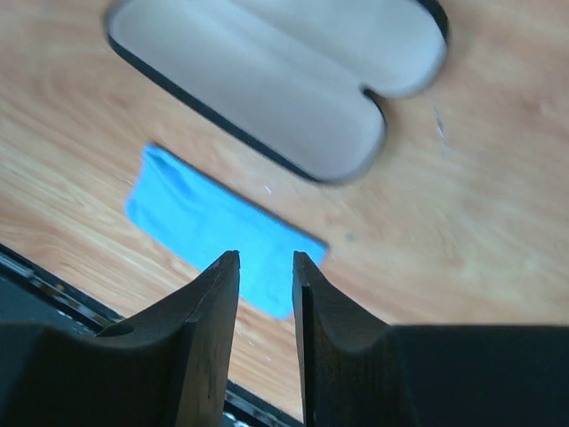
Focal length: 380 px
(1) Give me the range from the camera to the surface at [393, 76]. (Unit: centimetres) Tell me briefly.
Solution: The surface at [393, 76] appears at a camera distance of 20.2 centimetres.
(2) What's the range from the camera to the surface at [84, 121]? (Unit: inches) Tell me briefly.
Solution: Looking through the camera, the surface at [84, 121] is about 10.7 inches away.
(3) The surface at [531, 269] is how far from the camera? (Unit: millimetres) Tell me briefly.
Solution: In this image, the depth of the surface at [531, 269] is roughly 210 millimetres.
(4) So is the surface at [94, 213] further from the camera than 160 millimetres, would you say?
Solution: Yep.
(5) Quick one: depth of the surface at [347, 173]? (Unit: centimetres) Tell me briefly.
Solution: The distance between the lens and the surface at [347, 173] is 22.5 centimetres.
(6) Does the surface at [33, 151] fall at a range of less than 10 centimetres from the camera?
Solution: Nope.
